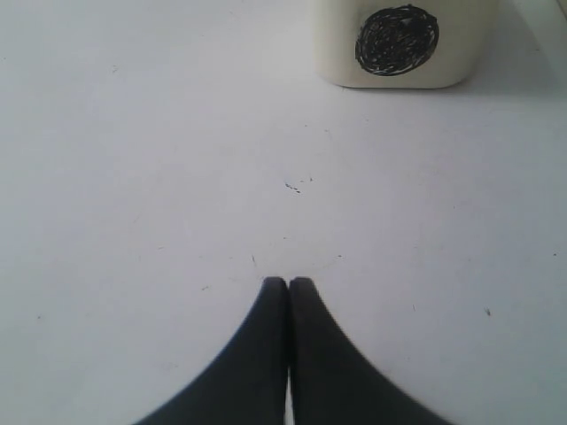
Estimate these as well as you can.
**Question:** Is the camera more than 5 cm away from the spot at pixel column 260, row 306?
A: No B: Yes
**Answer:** B

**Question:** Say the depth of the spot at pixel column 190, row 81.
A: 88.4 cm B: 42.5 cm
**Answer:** B

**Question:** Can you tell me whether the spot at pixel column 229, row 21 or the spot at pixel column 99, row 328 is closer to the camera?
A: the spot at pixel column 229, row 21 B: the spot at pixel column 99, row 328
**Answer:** B

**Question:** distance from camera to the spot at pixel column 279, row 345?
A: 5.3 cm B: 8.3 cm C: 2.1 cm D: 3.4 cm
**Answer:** B

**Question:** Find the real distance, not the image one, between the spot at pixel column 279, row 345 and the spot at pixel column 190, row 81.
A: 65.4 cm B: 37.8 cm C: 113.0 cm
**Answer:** B

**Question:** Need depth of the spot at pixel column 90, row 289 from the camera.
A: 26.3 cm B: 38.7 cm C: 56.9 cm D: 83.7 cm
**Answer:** A

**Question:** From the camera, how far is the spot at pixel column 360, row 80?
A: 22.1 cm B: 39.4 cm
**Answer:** B

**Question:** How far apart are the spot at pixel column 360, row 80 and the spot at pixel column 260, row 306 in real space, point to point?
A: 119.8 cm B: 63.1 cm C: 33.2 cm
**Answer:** C

